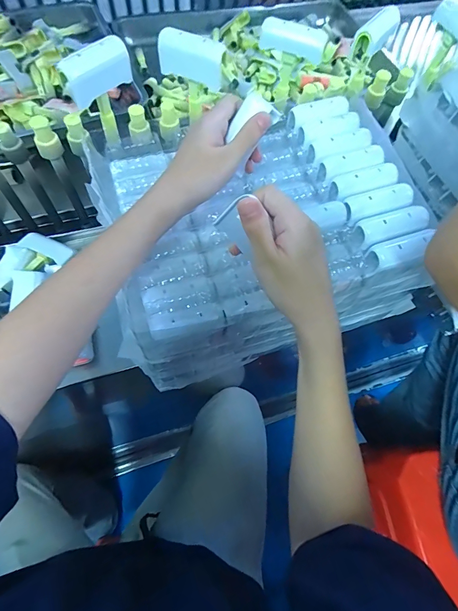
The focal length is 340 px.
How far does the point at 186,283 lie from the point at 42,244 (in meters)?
0.274

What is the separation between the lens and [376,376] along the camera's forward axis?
1.330m

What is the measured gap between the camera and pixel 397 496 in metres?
0.595

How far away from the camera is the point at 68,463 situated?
933 mm

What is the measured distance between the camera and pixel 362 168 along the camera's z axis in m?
0.390

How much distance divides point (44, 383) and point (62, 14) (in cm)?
75.1

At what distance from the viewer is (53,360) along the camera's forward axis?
0.932 ft

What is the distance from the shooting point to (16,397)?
27.6cm

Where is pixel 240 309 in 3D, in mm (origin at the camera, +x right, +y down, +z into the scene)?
(12, 4, 346)

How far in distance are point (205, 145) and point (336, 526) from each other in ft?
1.205

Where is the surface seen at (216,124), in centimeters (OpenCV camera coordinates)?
(-1.1, -16.8, 31.7)

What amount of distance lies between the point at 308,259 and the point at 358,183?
0.542ft

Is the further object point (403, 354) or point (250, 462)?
point (403, 354)

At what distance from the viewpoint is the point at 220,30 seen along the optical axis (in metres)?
0.805

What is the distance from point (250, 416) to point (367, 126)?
51.7 centimetres

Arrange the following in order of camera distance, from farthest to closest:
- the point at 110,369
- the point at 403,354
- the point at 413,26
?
the point at 403,354 > the point at 413,26 > the point at 110,369

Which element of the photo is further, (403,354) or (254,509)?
(403,354)

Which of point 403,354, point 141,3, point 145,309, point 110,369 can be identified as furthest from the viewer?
point 403,354

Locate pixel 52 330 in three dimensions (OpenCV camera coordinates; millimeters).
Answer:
(-145, 20, 281)

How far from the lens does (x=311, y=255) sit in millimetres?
276

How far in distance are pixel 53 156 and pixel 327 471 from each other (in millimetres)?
452

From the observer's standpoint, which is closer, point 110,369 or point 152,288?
point 152,288

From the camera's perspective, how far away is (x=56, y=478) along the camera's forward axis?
2.695 ft
